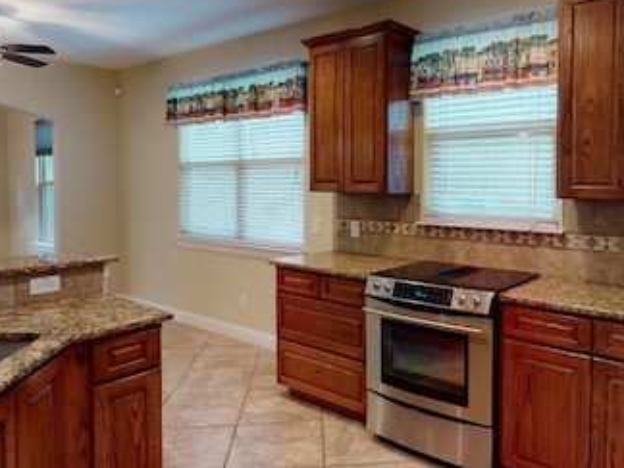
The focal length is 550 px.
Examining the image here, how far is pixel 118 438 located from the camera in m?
2.24

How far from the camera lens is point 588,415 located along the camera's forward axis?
7.56 ft

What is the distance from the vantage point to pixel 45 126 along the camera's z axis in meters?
6.91

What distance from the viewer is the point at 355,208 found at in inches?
156

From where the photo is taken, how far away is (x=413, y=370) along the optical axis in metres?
2.92

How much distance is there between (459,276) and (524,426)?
0.82 meters

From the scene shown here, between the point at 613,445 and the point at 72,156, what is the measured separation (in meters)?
5.59

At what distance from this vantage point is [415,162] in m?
3.52

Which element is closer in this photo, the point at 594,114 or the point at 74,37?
the point at 594,114

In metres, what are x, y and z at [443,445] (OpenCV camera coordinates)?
(0.68, 1.07, 2.79)

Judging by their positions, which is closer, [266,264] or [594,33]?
[594,33]

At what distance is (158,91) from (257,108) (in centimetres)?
170

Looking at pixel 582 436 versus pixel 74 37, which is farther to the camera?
pixel 74 37

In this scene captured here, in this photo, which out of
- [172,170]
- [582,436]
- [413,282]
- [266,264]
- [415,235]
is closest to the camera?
[582,436]

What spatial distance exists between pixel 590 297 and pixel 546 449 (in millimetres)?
728

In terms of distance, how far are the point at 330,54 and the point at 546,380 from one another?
7.85ft

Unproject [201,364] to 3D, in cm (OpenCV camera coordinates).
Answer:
(-84, 102, 452)

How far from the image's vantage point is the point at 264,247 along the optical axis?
4805 millimetres

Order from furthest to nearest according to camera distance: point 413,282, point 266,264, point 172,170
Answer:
point 172,170 → point 266,264 → point 413,282

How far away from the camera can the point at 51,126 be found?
6348mm

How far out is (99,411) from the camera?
2.18m

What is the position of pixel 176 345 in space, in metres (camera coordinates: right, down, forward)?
(-1.15, 0.96, 5.03)

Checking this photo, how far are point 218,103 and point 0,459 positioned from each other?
3.65m
